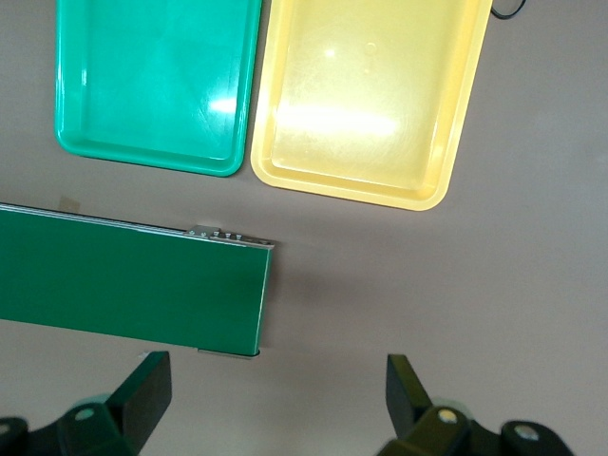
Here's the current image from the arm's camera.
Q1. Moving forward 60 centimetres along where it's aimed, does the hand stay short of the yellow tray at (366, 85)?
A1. No.

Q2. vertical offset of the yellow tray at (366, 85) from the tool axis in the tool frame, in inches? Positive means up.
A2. 8.3

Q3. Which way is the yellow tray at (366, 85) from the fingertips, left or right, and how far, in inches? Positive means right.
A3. 3.7

